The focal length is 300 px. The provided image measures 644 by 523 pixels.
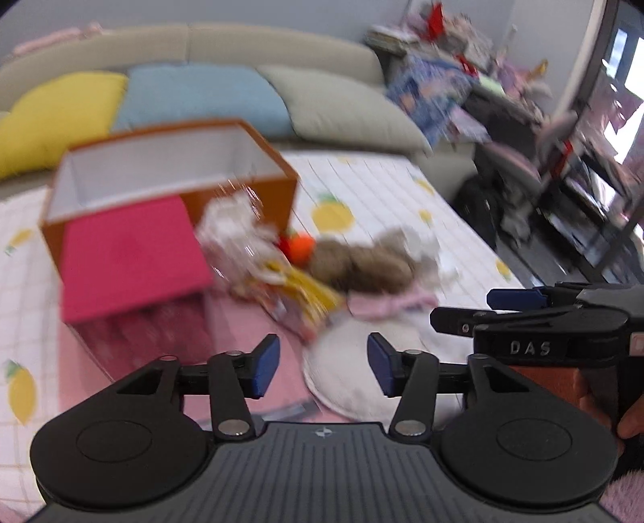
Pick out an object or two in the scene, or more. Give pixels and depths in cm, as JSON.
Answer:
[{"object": "box", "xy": [161, 161], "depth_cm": 41.3}]

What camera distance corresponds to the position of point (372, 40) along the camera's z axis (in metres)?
1.29

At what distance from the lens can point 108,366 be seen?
202 millimetres

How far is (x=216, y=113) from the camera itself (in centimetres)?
54.4

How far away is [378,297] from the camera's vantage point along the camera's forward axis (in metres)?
0.34

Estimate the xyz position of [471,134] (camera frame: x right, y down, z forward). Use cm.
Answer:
(57.6, -52.5, 98.7)

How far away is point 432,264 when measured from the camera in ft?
1.13

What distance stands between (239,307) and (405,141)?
69.2cm

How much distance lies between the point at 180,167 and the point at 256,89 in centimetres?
36.0

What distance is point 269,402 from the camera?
0.26m

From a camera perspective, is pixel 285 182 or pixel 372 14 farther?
pixel 372 14

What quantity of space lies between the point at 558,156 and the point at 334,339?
167.9cm

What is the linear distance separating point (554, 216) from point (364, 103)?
1.78 metres

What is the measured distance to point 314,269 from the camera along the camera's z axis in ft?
1.11

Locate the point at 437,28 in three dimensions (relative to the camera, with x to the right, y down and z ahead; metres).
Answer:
(0.659, -1.392, 1.226)

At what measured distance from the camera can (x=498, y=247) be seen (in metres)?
1.41

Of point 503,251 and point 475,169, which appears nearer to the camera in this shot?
point 475,169

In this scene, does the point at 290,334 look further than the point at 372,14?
No
